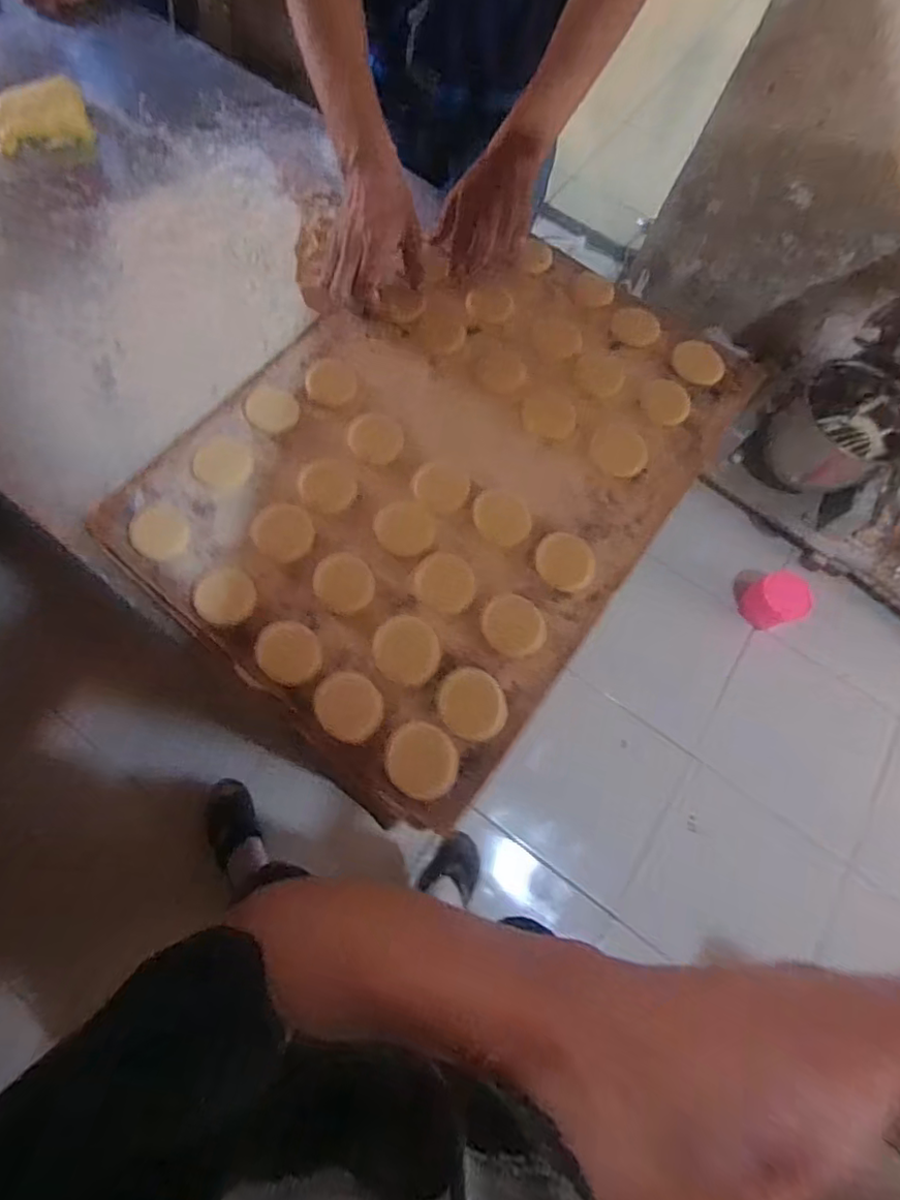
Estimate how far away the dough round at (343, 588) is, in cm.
53.9
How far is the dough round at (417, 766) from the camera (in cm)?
48.1
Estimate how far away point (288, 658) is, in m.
0.510
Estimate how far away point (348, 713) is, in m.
0.498
